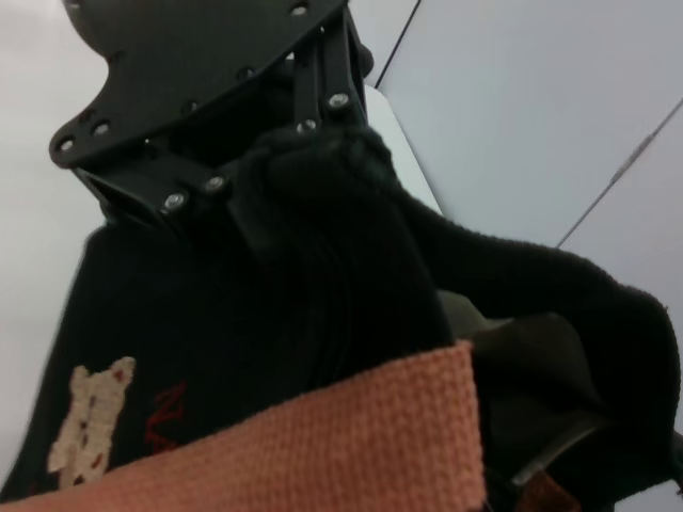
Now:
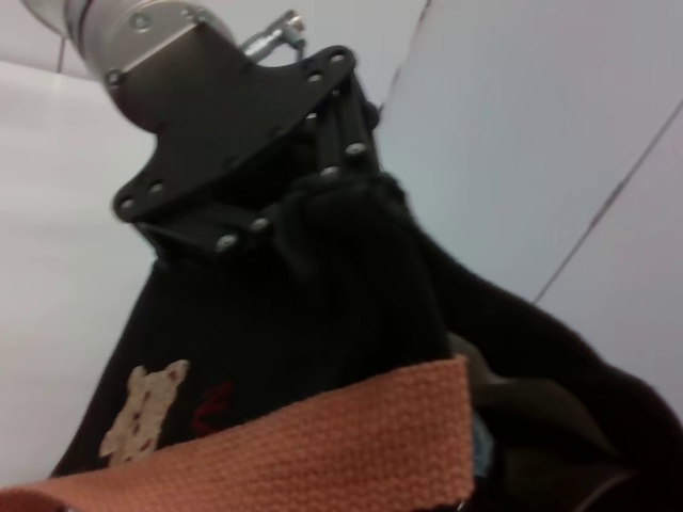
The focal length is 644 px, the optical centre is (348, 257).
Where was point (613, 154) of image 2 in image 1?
[638, 106]
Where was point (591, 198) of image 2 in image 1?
[612, 154]
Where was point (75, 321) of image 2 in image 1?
[60, 268]
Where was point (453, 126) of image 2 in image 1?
[466, 72]
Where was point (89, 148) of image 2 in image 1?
[80, 85]
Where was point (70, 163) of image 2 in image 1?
[60, 100]
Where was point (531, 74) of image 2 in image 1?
[554, 16]
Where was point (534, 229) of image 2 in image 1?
[548, 185]
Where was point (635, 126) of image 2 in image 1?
[664, 76]
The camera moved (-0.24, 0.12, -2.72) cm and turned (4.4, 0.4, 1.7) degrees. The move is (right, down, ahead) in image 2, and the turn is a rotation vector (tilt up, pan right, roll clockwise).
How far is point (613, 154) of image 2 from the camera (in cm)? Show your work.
Same point in image 1: (638, 106)
Lens distortion: small
With the camera's turn undone = (638, 106) rotated by (-4.4, -0.4, -1.7) degrees = (624, 149)
Parallax in x = 624 − 613 = 11 px
Pixels from centre = 624 − 348 = 276 px
Depth = (focal length × move right − pixels from centre × move ahead) ÷ parallax = (644 × (-0.24) − 276 × (-2.72)) ÷ 11 = (-154.56 − (-750.72)) ÷ 11 = 596.16 ÷ 11 = 54.2 cm
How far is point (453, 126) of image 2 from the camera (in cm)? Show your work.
Same point in image 1: (466, 72)
Lens distortion: small
With the camera's turn undone = (466, 72) rotated by (-4.4, -0.4, -1.7) degrees = (454, 121)
Parallax in y = 121 − 126 = -5 px, too small to triangulate
Estimated depth ≈ 75.2 cm
